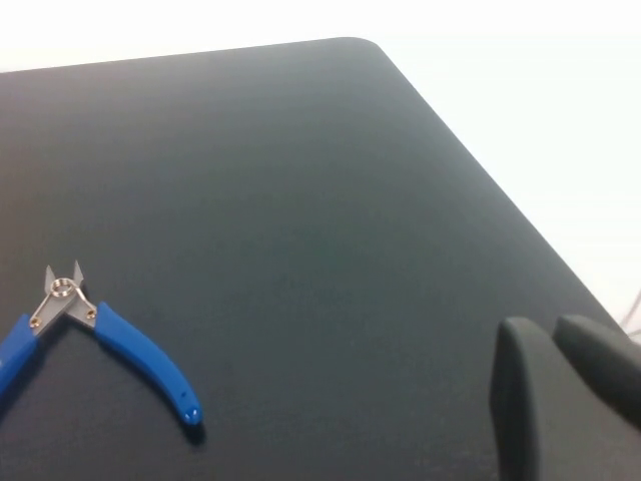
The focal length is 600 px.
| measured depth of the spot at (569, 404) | 0.081 m |
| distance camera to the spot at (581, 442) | 0.070 m |
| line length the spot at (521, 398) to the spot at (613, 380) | 0.016 m |
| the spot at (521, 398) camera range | 0.084 m |
